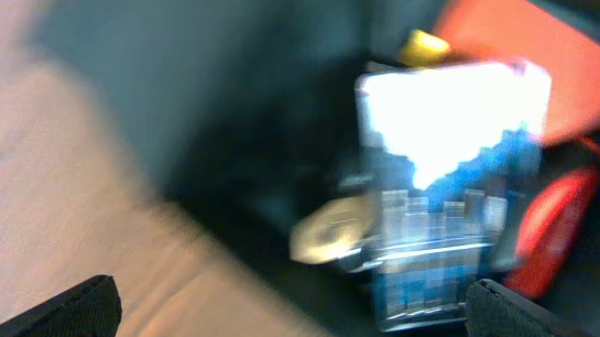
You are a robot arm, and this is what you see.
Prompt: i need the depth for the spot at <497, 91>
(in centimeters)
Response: 15.6cm or so.

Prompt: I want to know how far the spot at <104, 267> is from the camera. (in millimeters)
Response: The spot at <104, 267> sits about 285mm away.

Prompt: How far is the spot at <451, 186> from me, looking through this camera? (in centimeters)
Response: Looks like 16.5cm.

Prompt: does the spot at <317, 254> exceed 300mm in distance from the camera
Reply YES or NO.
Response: NO

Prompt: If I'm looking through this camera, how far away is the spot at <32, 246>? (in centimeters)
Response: About 30.9cm from the camera.

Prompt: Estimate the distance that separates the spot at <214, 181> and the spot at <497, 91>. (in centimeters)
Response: It's about 18.1cm.

